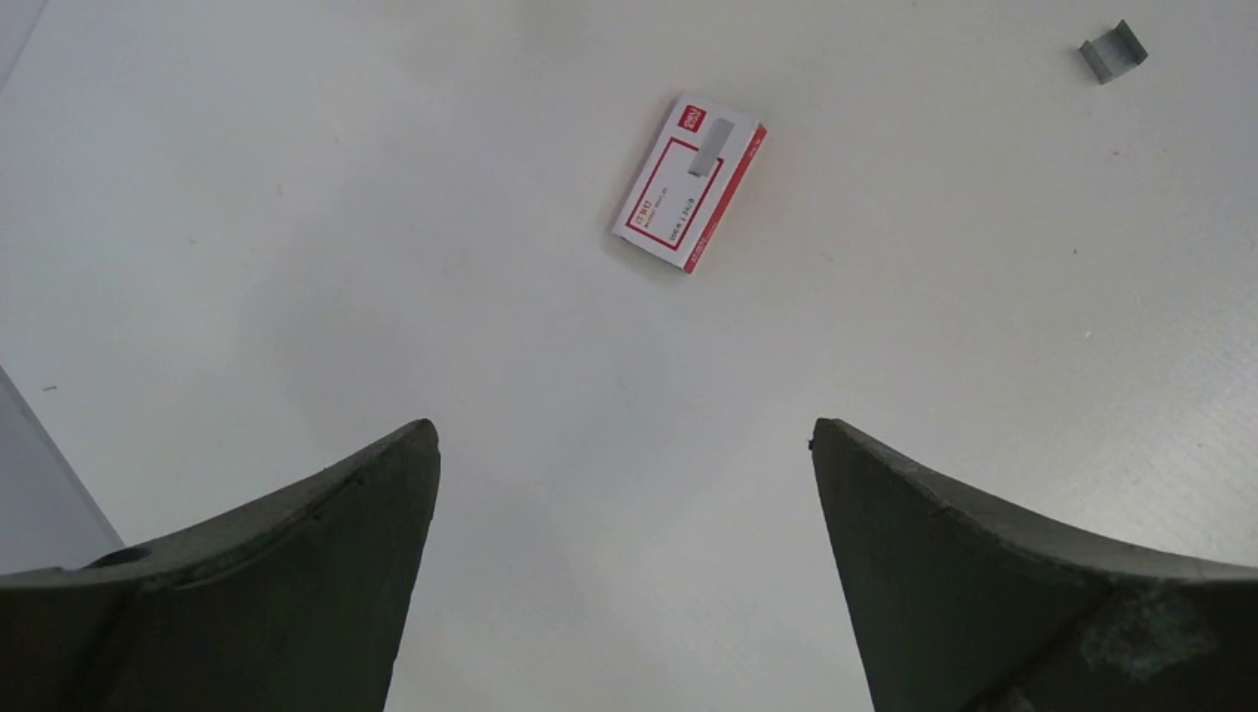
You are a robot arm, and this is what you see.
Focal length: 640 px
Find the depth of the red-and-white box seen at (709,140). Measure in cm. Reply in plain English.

About 27.1 centimetres from the camera.

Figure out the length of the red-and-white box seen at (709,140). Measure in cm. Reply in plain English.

About 6.8 centimetres.

